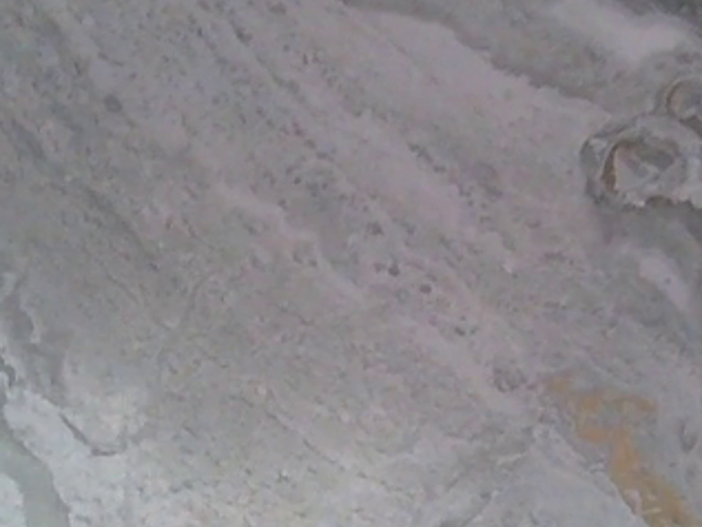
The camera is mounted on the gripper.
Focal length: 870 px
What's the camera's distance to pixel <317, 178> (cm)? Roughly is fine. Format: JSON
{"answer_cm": 20}

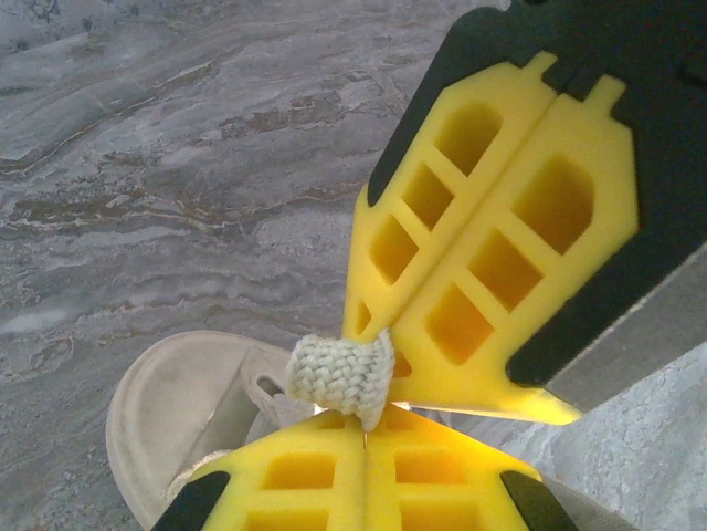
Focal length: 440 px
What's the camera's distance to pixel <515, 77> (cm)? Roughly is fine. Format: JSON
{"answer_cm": 6}

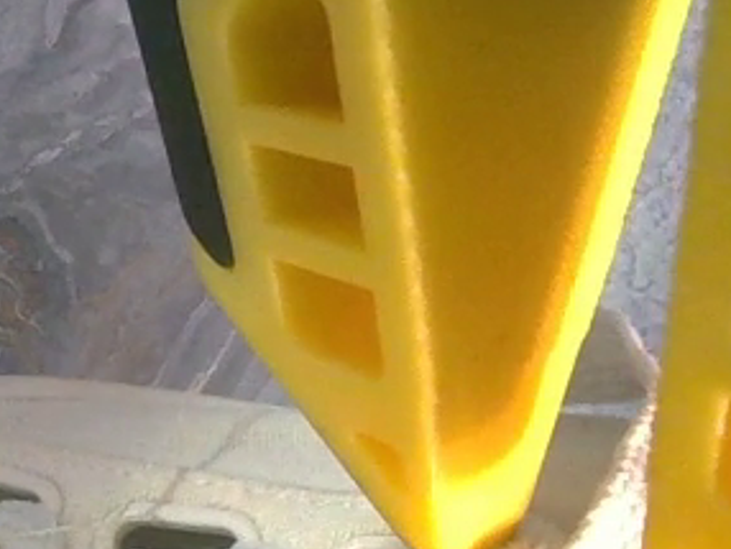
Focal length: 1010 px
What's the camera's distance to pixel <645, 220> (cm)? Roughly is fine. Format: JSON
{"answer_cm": 25}

